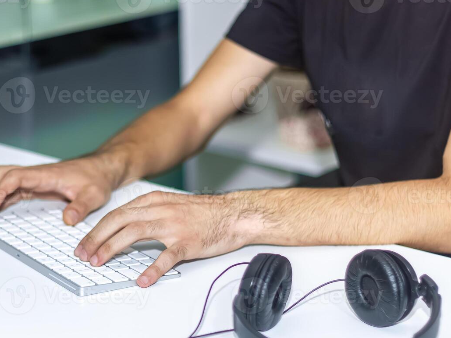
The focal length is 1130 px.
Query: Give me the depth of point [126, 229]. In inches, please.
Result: Maybe 43.3in.
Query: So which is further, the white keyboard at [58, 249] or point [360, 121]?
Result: Point [360, 121] is deeper.
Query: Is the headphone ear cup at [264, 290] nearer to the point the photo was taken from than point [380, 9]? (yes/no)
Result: yes
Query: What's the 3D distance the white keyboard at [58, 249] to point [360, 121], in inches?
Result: Looks like 23.1in.
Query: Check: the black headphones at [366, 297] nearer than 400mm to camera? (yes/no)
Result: no
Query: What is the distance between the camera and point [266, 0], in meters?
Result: Its depth is about 1.631m.
